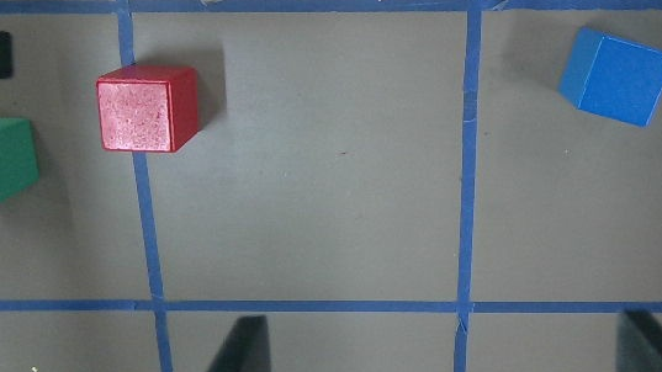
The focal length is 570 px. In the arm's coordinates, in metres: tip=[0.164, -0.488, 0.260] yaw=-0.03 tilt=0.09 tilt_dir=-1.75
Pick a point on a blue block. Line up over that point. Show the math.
Blue block: pixel (614, 79)
Where the gripper would land: (418, 127)
Gap right in the image ≈ 0.121 m
Gap up in the image ≈ 0.040 m
Image right, in the arm's axes = (cos(yaw), sin(yaw)) = (cos(-0.03), sin(-0.03)) = (1.000, -0.030)
Image up, in the arm's axes = (-sin(yaw), cos(yaw)) = (0.030, 1.000)
Move = gap right × image right + gap up × image up = 0.121 × (1.000, -0.030) + 0.040 × (0.030, 1.000) = (0.122, 0.036) m
Goal = tip + move = (0.164, -0.488) + (0.122, 0.036) = (0.286, -0.452) m
Length of the move = √(0.122² + 0.036²) = 0.127 m
Already lined up (within 0.02 m)? 0.127 ≥ 0.02, so no
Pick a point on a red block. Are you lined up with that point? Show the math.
Red block: pixel (146, 101)
Where the gripper would land: (418, 127)
Gap right in the image ≈ -0.175 m
Gap up in the image ≈ 0.031 m
Image right, in the arm's axes = (cos(yaw), sin(yaw)) = (cos(-0.03), sin(-0.03)) = (1.000, -0.030)
Image up, in the arm's axes = (-sin(yaw), cos(yaw)) = (0.030, 1.000)
Move = gap right × image right + gap up × image up = -0.175 × (1.000, -0.030) + 0.031 × (0.030, 1.000) = (-0.174, 0.036) m
Goal = tip + move = (0.164, -0.488) + (-0.174, 0.036) = (-0.010, -0.452) m
Length of the move = √((-0.174)² + 0.036²) = 0.178 m
Lined up (within 0.02 m)? 0.178 ≥ 0.02, so no
